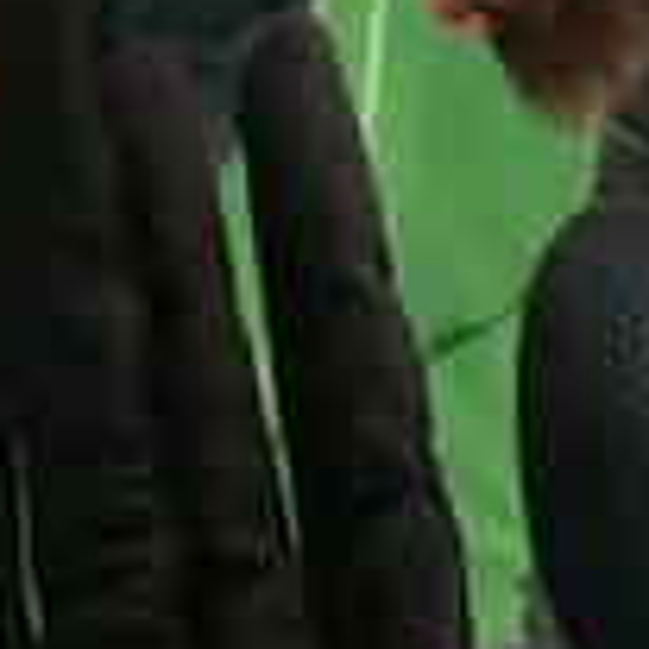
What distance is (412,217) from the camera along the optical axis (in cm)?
146.1

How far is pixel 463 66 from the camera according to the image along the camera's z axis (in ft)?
4.755

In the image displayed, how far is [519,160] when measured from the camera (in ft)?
4.908

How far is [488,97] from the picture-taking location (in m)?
1.468
